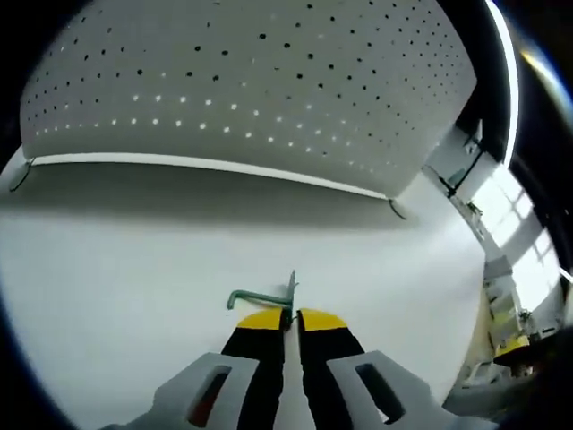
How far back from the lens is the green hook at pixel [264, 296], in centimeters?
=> about 12.5 centimeters
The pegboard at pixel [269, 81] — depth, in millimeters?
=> about 146 millimeters
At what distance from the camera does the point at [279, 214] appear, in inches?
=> about 7.7 inches
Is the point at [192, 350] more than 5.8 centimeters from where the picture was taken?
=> yes
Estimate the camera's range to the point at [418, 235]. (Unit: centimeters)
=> about 33.2 centimeters
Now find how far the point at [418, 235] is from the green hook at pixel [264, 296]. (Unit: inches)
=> about 14.0 inches
